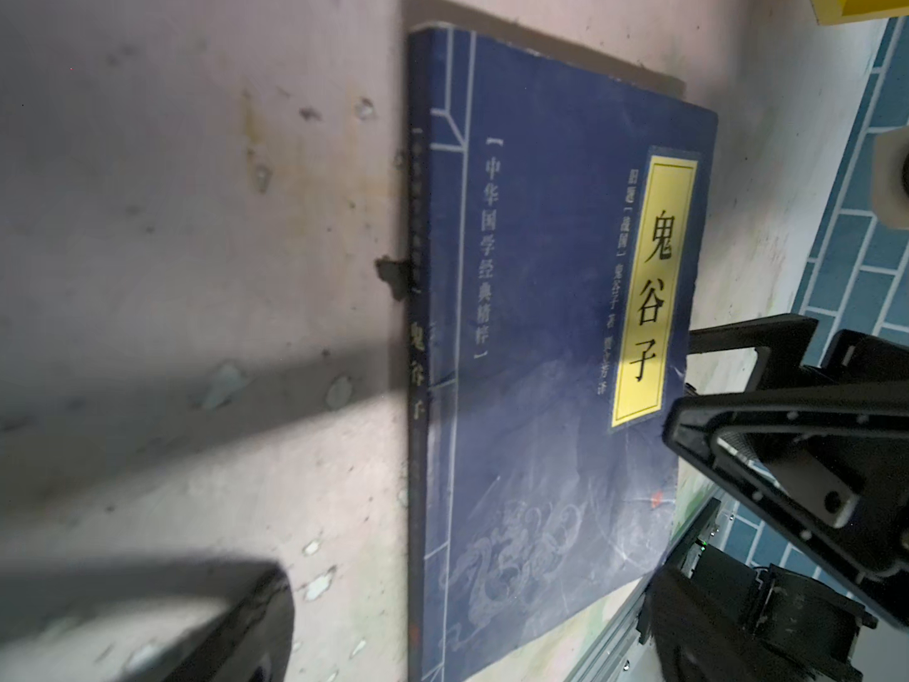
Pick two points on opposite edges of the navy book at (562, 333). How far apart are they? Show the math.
Actual span ≈ 18.4 cm
Edge pixels: (562, 62), (562, 620)
Apparent span = 620 - 62 = 558 px
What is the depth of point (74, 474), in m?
0.062
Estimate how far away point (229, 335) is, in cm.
7.2
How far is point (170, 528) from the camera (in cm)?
7.4
